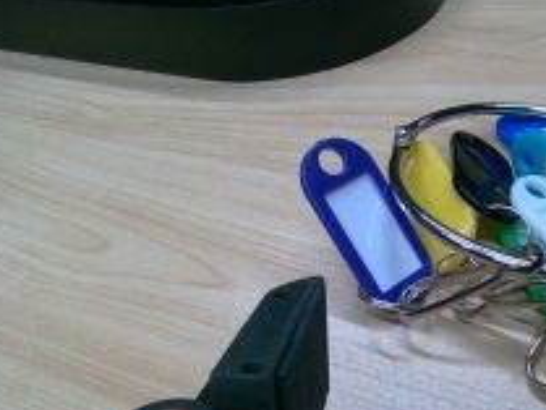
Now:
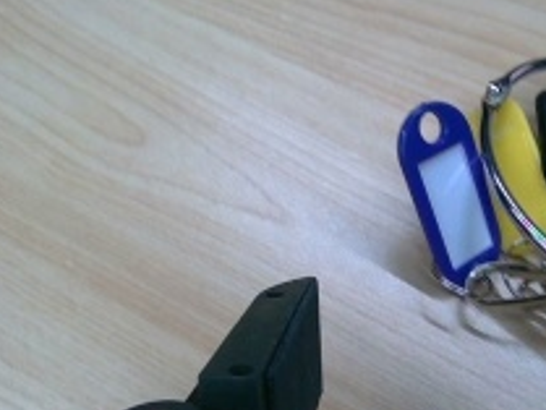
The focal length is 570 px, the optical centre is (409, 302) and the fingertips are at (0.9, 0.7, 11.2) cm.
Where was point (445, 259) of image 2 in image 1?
[371, 282]
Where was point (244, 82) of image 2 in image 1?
[196, 187]
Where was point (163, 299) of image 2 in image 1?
[109, 371]
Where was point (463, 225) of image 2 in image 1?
[385, 248]
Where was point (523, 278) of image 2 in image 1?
[457, 289]
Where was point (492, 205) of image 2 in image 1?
[413, 228]
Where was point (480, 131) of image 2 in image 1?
[388, 165]
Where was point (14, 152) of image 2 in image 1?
out of view
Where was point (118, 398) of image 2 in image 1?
out of view
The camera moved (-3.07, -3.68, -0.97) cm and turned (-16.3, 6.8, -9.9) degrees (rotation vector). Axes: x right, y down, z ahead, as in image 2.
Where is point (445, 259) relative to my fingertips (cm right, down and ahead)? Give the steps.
In image 1: (371, 282)
Lens distortion: small
Without the rotation = (371, 282) rotated by (16.3, -6.8, 9.9) degrees = (317, 99)
Disparity in y = 99 − 259 = -160 px
Pixels from centre = 99 − 302 = -203 px
Depth = (focal length × move down − pixels from centre × move ahead) / disparity = (570 × (-3.68) − (-203) × (-0.97)) / (-160) = (-2097.6 − 196.91) / (-160) = -2294.51 / (-160) = 14.3 cm
Right of the camera = (x − centre x) × depth / focal length = (445 − 409) × 14.3 / 570 = 0.9 cm
Down from the camera = (y − centre y) × depth / focal length = (259 − 302) × 14.3 / 570 = -1.1 cm
From the fingertips = (right, down, depth) − fingertips = (0.9, -1.1, 14.3) − (0.9, 0.7, 11.2) = (0.0, -1.8, 3.1) cm
Between the fingers? no
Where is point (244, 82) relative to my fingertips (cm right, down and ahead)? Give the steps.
In image 1: (196, 187)
Lens distortion: small
Without the rotation = (196, 187) rotated by (16.3, -6.8, 9.9) degrees = (126, -59)
Disparity in y = -59 − 82 = -141 px
Pixels from centre = -59 − 302 = -361 px
Depth = (focal length × move down − pixels from centre × move ahead) / disparity = (570 × (-3.68) − (-361) × (-0.97)) / (-141) = (-2097.6 − 350.17) / (-141) = -2447.77 / (-141) = 17.4 cm
Right of the camera = (x − centre x) × depth / focal length = (244 − 409) × 17.4 / 570 = -5.0 cm
Down from the camera = (y − centre y) × depth / focal length = (82 − 302) × 17.4 / 570 = -6.7 cm
From the fingertips = (right, down, depth) − fingertips = (-5.0, -6.7, 17.4) − (0.9, 0.7, 11.2) = (-5.9, -7.4, 6.2) cm
Between the fingers? no
